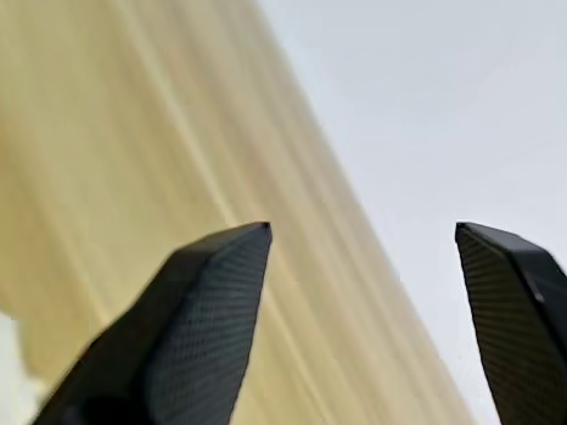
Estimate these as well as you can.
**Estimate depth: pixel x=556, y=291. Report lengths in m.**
0.058 m

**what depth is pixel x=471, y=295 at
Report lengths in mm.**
85 mm

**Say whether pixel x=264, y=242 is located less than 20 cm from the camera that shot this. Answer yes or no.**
yes

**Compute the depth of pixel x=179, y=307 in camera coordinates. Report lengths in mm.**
64 mm

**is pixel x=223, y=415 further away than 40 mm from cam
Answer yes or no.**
yes

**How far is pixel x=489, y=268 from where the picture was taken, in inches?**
2.9 in

